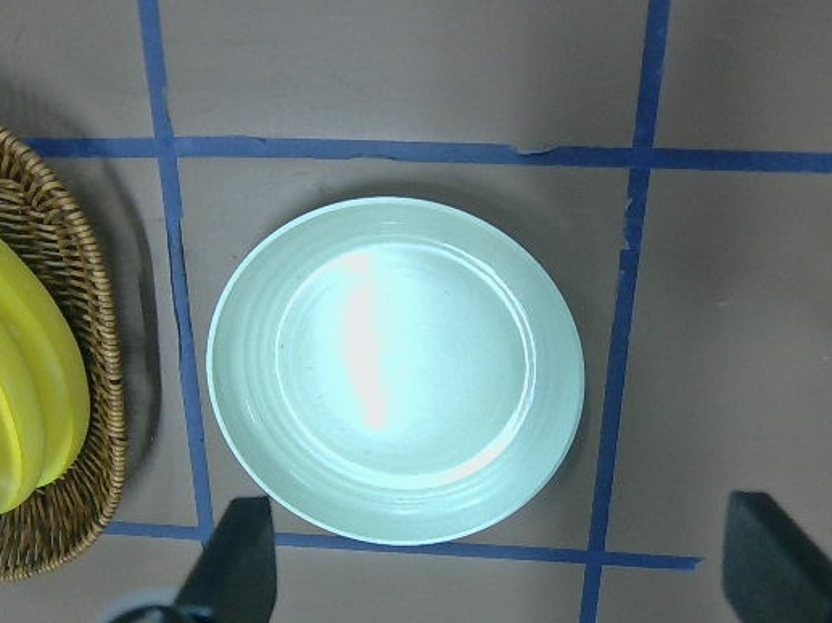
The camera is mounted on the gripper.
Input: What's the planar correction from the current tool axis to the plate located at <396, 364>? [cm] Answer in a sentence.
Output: Move the gripper 4.3 centimetres to the left and 3.1 centimetres down.
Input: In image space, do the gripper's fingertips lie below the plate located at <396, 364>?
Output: Yep.
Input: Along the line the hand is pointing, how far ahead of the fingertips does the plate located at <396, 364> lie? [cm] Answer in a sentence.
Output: The along-axis distance from the fingertips to the plate located at <396, 364> works out to 24.6 centimetres.
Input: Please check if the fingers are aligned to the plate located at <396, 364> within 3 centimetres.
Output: Nope.
